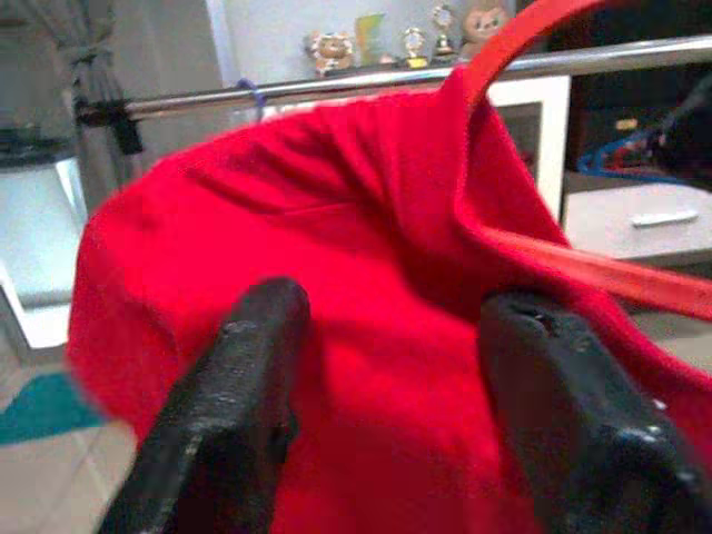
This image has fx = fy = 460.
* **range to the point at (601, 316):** 0.083 m
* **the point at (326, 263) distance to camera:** 0.115 m
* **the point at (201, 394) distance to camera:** 0.061 m
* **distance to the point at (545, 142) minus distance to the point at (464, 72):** 0.934 m
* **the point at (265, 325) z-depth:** 0.075 m
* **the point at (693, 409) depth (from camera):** 0.082 m
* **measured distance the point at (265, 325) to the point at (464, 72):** 0.069 m
